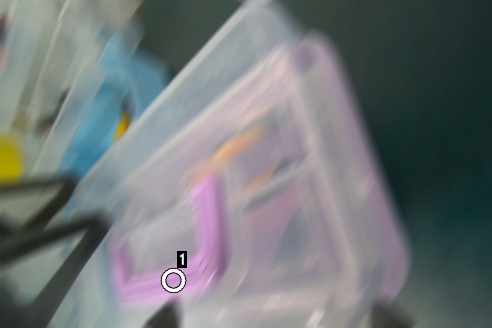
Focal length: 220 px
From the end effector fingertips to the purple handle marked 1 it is 74 mm.
